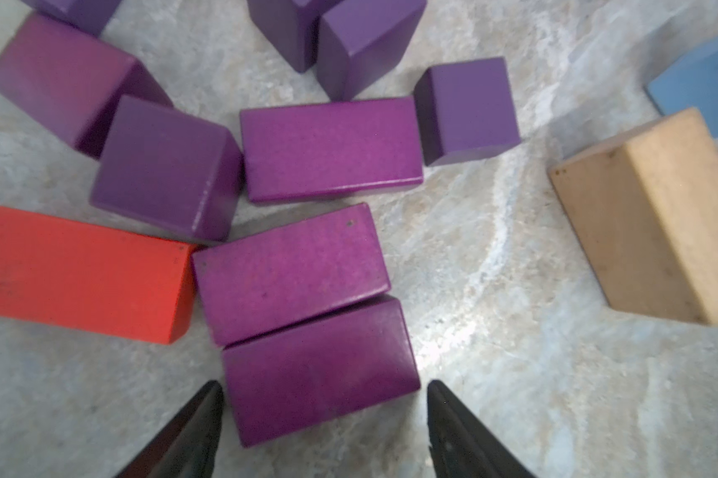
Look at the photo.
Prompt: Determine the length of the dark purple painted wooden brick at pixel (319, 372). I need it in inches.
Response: 2.3 in

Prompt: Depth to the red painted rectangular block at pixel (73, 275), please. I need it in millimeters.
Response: 83 mm

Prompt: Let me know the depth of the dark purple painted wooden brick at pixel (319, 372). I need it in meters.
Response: 0.089 m

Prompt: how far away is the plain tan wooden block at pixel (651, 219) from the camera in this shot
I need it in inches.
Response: 3.5 in

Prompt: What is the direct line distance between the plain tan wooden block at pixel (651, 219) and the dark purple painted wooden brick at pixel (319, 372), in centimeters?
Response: 11.3 cm

